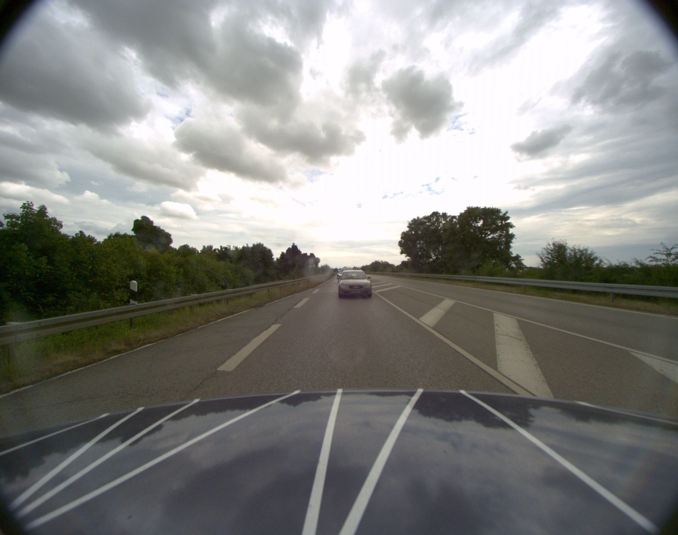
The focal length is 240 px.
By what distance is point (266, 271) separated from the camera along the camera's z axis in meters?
56.7

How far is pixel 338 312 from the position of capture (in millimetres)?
8976

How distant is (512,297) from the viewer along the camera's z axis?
11.8m

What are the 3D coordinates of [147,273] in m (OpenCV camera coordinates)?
(-13.18, 0.22, 16.28)

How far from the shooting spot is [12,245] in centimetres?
1105

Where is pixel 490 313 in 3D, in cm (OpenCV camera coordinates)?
(506, 146, 802)

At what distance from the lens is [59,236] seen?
12785 millimetres

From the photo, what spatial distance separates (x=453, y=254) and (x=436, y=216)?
10263 mm

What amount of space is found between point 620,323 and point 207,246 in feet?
257

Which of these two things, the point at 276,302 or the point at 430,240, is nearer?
the point at 276,302

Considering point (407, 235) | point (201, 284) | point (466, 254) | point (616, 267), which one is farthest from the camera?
point (407, 235)

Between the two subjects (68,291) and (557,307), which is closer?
(557,307)

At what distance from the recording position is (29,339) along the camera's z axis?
13.2 feet

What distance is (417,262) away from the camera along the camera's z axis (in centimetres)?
3547

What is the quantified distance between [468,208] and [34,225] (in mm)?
35662

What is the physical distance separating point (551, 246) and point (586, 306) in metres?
5.20

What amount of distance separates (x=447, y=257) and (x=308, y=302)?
2161 cm

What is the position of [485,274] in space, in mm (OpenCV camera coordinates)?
(11613, 394, 19107)

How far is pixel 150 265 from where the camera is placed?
53.7ft

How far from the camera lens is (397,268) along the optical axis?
5554cm

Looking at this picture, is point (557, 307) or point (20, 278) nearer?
point (557, 307)

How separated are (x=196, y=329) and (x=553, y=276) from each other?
55.4ft

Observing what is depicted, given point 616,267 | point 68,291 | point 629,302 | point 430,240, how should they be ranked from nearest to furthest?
point 629,302
point 616,267
point 68,291
point 430,240
